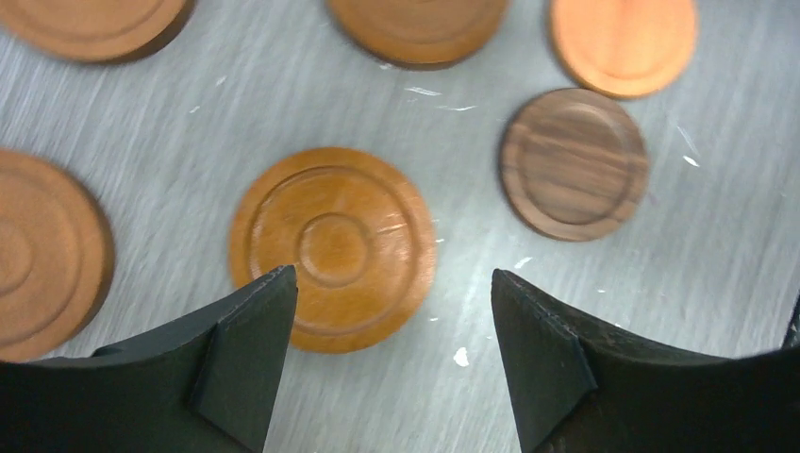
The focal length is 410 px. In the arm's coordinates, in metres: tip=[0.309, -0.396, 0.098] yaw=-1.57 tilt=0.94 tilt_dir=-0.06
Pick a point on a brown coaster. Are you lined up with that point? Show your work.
Brown coaster: pixel (331, 219)
Where the gripper would land if lowered vertically: (383, 270)
Gap right in the image ≈ -0.028 m
Gap up in the image ≈ 0.027 m
Image right, in the arm's axes = (cos(yaw), sin(yaw)) = (cos(-1.57), sin(-1.57)) = (0.001, -1.000)
Image up, in the arm's axes = (-sin(yaw), cos(yaw)) = (1.000, 0.001)
Move = gap right × image right + gap up × image up = -0.028 × (0.001, -1.000) + 0.027 × (1.000, 0.001) = (0.027, 0.028) m
New position = tip + move = (0.309, -0.396) + (0.027, 0.028) = (0.336, -0.368) m
Distance to move = √(0.027² + 0.028²) = 0.039 m
Lined up (within 0.02 m)? 0.039 ≥ 0.02, so no
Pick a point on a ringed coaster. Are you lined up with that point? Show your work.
Ringed coaster: pixel (57, 243)
Where the gripper would land if lowered vertically: (383, 270)
Gap right in the image ≈ -0.165 m
Gap up in the image ≈ 0.014 m
Image right, in the arm's axes = (cos(yaw), sin(yaw)) = (cos(-1.57), sin(-1.57)) = (0.001, -1.000)
Image up, in the arm's axes = (-sin(yaw), cos(yaw)) = (1.000, 0.001)
Move = gap right × image right + gap up × image up = -0.165 × (0.001, -1.000) + 0.014 × (1.000, 0.001) = (0.014, 0.165) m
New position = tip + move = (0.309, -0.396) + (0.014, 0.165) = (0.323, -0.231) m
Distance to move = √(0.014² + 0.165²) = 0.166 m
Lined up (within 0.02 m)? 0.166 ≥ 0.02, so no
